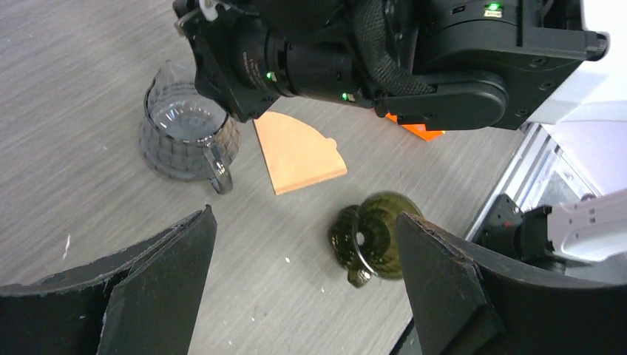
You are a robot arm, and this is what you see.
**Question:** what's the side-to-side gap from the fingers to the brown paper filter at (303, 158)
(in centimetres) Just the number. Count right as positive.
**Answer:** -1.0

**Question:** how far do the fingers have to go forward to get to the brown paper filter at (303, 158)
(in centimetres) Just the number.
**Answer:** 23.1

